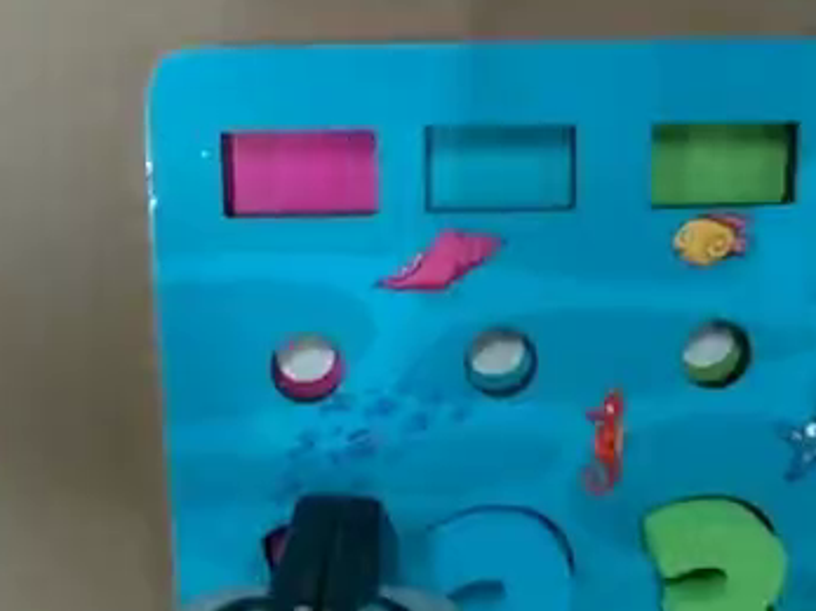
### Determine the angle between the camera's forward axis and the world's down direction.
13°

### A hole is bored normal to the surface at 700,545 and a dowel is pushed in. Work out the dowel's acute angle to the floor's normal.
2°

